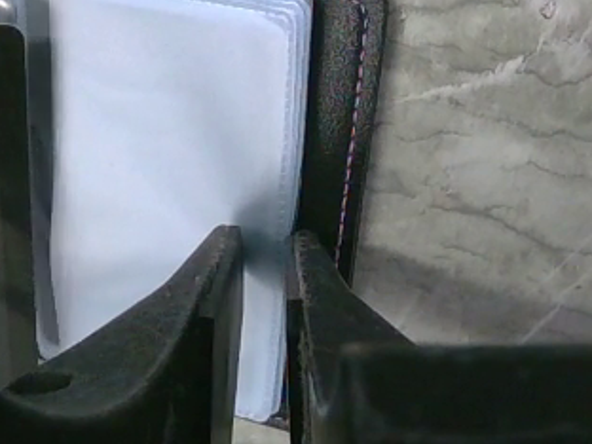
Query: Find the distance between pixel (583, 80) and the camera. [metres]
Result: Maybe 0.129 metres.
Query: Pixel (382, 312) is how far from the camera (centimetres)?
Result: 16.0 centimetres or so.
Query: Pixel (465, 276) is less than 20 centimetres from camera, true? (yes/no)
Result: Yes
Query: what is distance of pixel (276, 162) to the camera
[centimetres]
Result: Looks like 14.2 centimetres.
